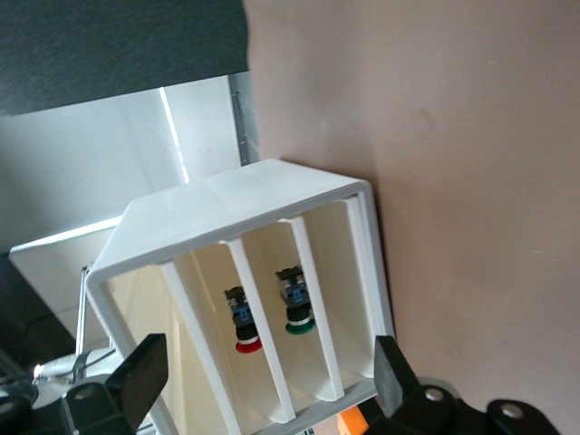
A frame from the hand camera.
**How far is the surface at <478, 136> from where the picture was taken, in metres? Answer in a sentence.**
The camera sees the surface at <478, 136> at a depth of 0.24 metres.

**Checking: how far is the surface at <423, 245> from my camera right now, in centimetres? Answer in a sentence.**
The surface at <423, 245> lies at roughly 33 centimetres from the camera.

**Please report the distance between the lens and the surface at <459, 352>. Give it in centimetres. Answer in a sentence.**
The surface at <459, 352> has a depth from the camera of 32 centimetres.

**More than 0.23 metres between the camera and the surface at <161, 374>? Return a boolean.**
False

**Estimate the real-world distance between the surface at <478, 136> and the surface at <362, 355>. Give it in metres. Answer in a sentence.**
Going straight from the surface at <478, 136> to the surface at <362, 355> covers 0.35 metres.

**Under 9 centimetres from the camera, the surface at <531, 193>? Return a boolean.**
False

